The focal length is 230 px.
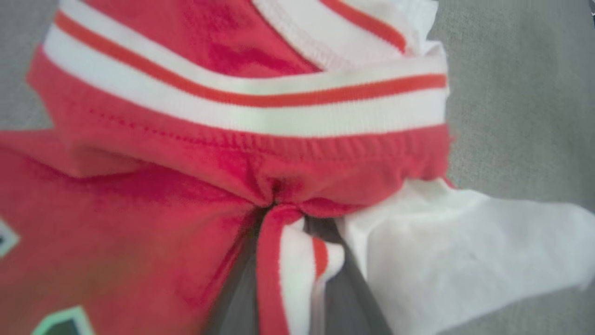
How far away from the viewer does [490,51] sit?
0.14m

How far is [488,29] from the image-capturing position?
0.14 m

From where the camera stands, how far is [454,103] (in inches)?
4.80

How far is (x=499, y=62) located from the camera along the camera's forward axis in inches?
5.38

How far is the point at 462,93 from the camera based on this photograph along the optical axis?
0.409ft

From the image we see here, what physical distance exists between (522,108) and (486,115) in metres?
0.03

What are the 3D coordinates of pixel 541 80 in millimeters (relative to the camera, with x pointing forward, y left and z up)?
(142, -162, 52)

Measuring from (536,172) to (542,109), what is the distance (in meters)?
0.05

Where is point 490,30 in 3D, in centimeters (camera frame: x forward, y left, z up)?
(14.2, -12.7, 8.4)

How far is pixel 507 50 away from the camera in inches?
5.54

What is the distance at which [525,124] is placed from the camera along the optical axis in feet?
0.43

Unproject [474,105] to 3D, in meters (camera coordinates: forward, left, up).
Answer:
(0.124, -0.100, 0.031)

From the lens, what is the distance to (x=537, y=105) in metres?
0.14

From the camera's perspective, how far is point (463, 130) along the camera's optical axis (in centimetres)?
11.8
